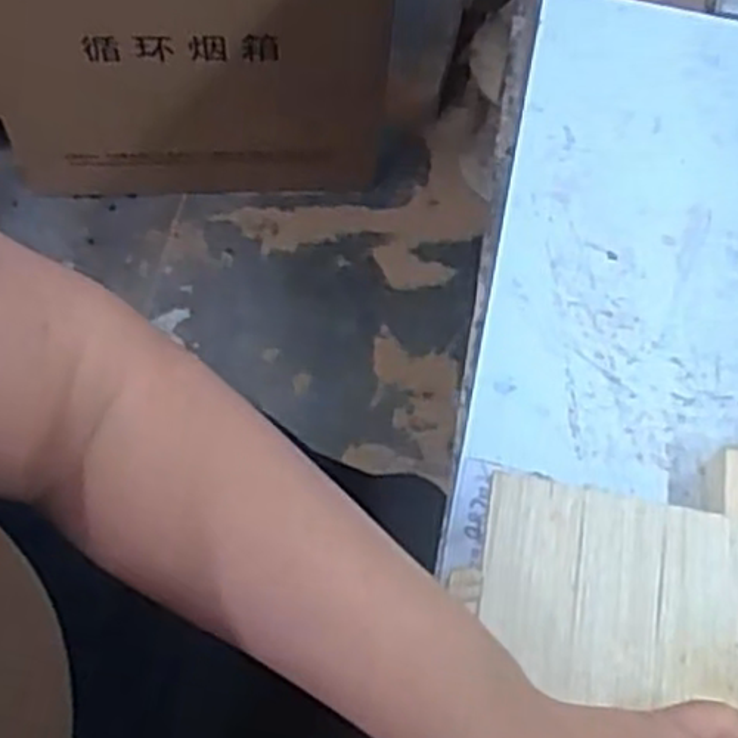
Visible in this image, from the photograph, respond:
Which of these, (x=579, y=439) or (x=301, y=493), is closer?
(x=301, y=493)

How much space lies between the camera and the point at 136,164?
1.210 metres

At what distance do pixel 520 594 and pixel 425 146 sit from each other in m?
1.018

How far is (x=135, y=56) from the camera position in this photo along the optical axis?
1.052 metres

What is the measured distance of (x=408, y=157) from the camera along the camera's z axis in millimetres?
1350

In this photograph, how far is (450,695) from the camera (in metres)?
0.328

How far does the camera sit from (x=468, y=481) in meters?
0.447

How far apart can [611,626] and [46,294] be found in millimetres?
251

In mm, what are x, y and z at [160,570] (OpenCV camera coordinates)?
(-70, 66, 329)

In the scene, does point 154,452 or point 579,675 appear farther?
point 579,675

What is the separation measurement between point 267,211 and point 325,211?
0.253ft

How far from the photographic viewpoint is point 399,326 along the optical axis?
1.237 m

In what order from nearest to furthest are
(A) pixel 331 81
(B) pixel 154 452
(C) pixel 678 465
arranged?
(B) pixel 154 452 < (C) pixel 678 465 < (A) pixel 331 81

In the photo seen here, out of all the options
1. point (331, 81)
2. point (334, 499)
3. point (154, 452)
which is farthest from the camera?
point (331, 81)

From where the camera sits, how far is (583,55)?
546 millimetres

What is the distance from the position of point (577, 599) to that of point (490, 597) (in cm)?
3.5

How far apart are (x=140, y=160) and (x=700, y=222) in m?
0.850

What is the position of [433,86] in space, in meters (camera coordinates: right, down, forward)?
(0.091, -0.401, 1.363)

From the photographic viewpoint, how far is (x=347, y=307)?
1.244 meters

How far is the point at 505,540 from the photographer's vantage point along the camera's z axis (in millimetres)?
409

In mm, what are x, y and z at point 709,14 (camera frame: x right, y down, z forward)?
(199, -208, 567)

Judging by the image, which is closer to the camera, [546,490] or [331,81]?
[546,490]

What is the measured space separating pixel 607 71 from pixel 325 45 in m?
0.597
